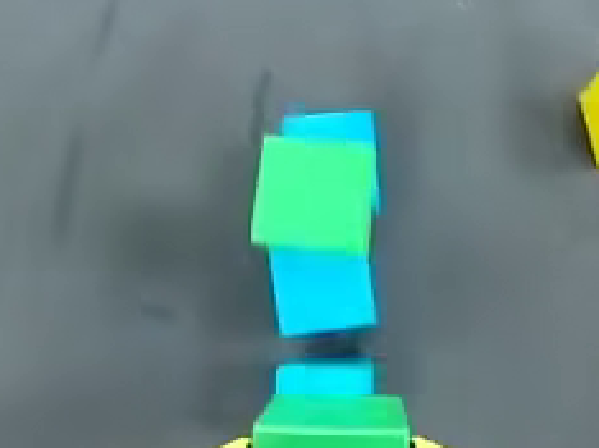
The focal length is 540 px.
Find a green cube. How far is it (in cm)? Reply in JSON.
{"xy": [313, 198], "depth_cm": 14.6}
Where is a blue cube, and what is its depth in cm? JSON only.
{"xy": [323, 288], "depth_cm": 17.2}
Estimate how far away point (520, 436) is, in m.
0.184
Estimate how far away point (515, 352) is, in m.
0.188
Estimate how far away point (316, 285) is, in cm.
17.2
